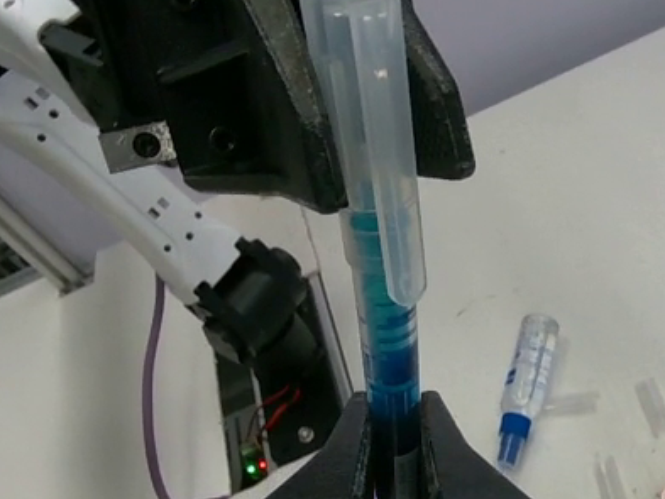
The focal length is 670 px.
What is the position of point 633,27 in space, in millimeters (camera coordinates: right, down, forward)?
(367, -271, 796)

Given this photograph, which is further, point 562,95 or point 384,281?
point 562,95

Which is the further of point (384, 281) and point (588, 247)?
point (588, 247)

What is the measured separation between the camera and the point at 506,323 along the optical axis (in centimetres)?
57.1

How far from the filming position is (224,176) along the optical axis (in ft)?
0.497

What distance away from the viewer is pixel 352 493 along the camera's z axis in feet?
0.287

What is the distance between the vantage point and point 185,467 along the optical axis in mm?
603

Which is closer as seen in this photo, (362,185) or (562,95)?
(362,185)

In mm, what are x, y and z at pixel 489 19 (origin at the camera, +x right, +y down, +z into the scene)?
(179, -259, 758)

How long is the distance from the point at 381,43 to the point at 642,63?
2.428ft

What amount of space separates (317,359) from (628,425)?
0.876 feet

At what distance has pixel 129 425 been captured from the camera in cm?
66.4

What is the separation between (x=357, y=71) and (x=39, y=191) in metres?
0.767

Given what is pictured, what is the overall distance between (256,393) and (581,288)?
31.1cm

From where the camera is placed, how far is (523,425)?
47.9cm

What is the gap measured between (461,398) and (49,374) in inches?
18.62

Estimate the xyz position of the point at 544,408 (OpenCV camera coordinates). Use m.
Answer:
(0.167, 0.125, 0.504)

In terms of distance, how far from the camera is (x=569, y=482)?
18.01 inches

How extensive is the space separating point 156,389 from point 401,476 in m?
0.597

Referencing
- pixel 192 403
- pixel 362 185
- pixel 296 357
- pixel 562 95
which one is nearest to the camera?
pixel 362 185

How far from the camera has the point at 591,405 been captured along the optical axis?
0.490 m

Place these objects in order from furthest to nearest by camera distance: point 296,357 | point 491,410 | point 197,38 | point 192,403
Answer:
point 192,403, point 296,357, point 491,410, point 197,38

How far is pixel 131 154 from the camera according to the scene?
0.164m
